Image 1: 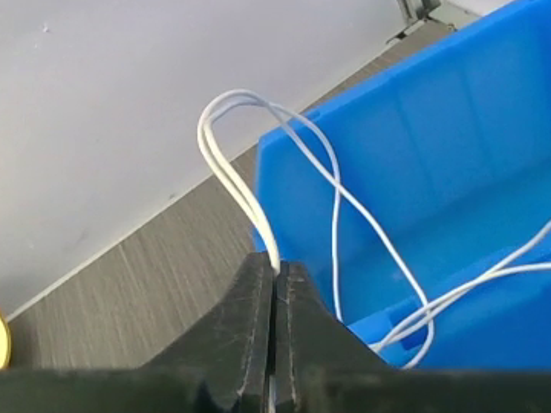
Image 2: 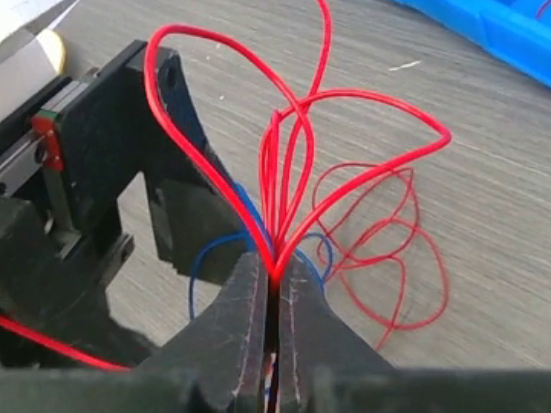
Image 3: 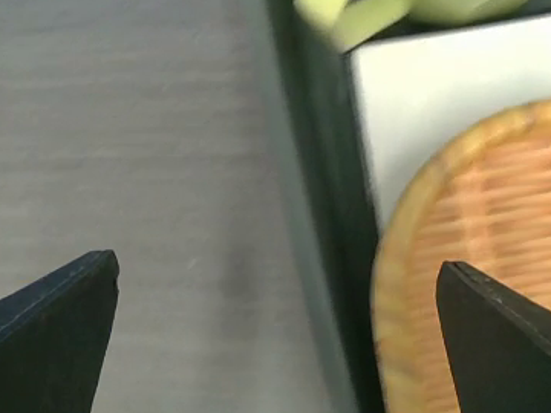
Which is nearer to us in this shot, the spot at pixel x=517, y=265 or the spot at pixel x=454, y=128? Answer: the spot at pixel x=517, y=265
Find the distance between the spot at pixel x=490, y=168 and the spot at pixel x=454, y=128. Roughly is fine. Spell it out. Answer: forty-one millimetres
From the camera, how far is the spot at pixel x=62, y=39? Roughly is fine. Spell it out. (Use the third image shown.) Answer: two hundred eighty-nine millimetres
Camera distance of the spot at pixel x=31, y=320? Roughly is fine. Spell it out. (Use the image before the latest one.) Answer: one hundred sixty-four millimetres
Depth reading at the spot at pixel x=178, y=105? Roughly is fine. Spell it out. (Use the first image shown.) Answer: five hundred fifty-six millimetres
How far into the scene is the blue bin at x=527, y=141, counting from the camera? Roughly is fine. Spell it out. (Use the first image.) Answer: three hundred sixty-one millimetres
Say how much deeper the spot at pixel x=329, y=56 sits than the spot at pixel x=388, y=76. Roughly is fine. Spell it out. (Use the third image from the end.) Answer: two hundred seventy-two millimetres
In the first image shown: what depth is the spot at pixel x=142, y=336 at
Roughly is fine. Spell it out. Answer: four hundred thirty-six millimetres
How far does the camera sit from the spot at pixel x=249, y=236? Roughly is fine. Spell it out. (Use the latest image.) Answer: two hundred sixty millimetres
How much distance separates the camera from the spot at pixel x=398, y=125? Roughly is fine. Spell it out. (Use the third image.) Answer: two hundred thirteen millimetres
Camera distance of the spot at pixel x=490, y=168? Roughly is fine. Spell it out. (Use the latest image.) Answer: one hundred seventy-five millimetres
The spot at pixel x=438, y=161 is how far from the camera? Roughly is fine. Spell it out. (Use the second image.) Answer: four hundred millimetres
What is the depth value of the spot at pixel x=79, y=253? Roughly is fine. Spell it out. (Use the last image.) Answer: two hundred seventy-one millimetres
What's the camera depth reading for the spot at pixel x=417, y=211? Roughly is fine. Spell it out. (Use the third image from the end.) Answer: three hundred eighty millimetres
